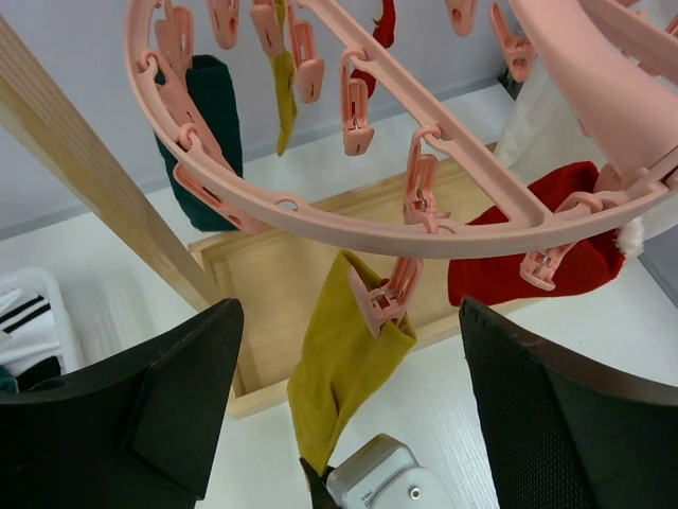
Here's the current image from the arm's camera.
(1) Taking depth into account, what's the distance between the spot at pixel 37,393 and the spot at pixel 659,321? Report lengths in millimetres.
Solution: 678
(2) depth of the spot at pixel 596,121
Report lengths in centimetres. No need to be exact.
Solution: 17
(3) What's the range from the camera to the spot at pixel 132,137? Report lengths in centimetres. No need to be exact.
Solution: 60
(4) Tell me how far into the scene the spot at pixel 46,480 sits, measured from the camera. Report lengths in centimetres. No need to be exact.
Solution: 6
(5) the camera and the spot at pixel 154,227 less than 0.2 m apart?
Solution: No.
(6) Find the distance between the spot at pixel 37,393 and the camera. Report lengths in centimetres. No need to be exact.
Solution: 7
